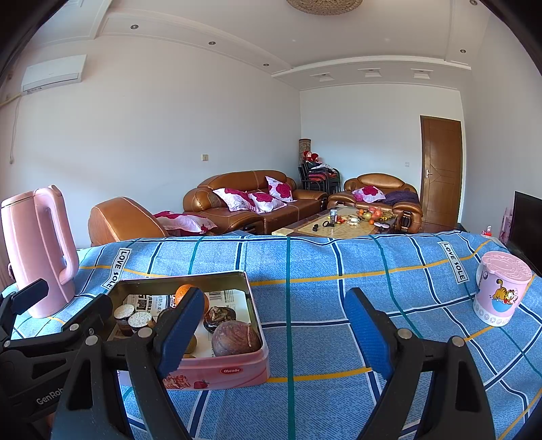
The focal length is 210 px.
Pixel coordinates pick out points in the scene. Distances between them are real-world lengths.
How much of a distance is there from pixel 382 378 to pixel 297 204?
2.786m

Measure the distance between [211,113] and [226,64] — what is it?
95.6 centimetres

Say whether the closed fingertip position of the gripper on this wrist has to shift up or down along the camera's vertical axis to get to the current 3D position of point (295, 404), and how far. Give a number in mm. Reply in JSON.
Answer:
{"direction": "down", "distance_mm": 109}

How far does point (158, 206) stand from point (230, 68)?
7.761 ft

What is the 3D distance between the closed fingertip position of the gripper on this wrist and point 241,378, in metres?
0.096

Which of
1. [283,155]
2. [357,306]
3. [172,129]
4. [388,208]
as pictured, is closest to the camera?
[357,306]

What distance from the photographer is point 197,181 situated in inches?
98.63

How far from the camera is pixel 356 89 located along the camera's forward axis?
3247mm

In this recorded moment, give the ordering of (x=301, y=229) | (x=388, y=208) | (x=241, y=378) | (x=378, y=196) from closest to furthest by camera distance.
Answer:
(x=241, y=378) → (x=301, y=229) → (x=388, y=208) → (x=378, y=196)

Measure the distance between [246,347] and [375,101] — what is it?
177.52 inches

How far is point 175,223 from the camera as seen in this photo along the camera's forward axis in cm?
129.9

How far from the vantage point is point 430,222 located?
316.5 cm

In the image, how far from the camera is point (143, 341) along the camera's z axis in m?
0.064

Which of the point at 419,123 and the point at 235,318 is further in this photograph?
the point at 419,123

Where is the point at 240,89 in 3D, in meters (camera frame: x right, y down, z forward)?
(-0.520, -2.284, 2.710)

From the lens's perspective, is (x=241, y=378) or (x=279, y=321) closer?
(x=241, y=378)

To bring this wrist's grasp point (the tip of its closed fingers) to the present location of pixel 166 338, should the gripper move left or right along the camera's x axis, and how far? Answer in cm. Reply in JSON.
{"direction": "left", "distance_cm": 4.4}

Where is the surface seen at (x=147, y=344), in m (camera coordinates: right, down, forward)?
(-0.050, 0.044, 0.063)

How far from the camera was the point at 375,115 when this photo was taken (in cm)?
323.0

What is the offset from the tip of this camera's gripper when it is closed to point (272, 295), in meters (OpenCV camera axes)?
(-0.002, 0.053, 0.160)

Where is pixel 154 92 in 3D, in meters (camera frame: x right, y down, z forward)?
(-1.392, -1.659, 1.732)

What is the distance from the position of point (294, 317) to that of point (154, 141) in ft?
8.067

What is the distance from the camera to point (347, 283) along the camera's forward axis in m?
0.286

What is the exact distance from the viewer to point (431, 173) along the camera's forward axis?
2940 mm

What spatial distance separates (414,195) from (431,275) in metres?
3.233

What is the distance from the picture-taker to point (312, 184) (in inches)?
147.35

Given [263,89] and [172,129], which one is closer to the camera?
[172,129]
